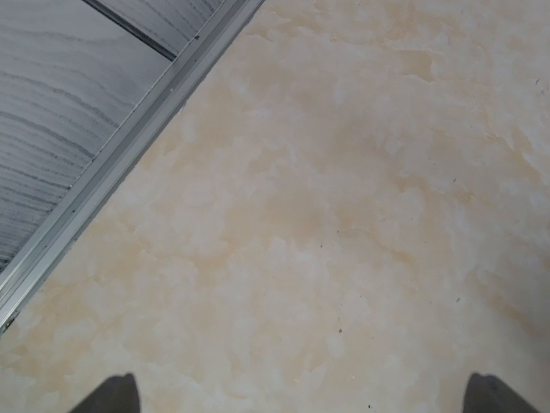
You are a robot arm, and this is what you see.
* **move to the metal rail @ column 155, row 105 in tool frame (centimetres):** left: 12.2 / up: 0.1 / forward: 25.6
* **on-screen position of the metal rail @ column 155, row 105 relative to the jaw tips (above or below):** above
